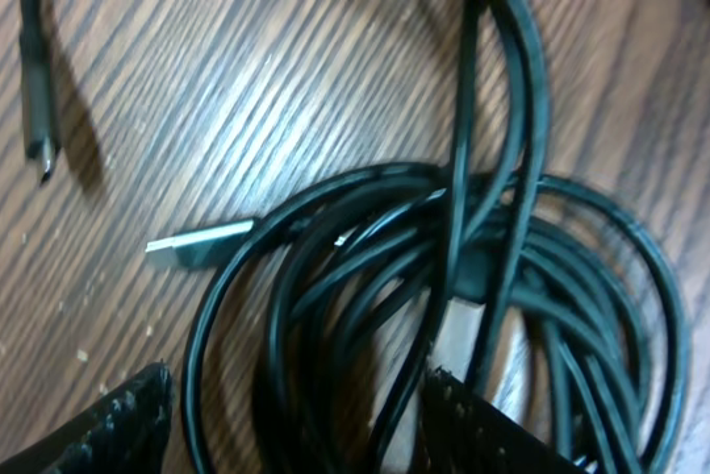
In the gripper's forward direction, the gap from the tips to the small black plug measures 4.5 centimeters.
The alignment correction needed for the small black plug in the gripper's own frame is 6.8 centimeters left and 5.9 centimeters up.
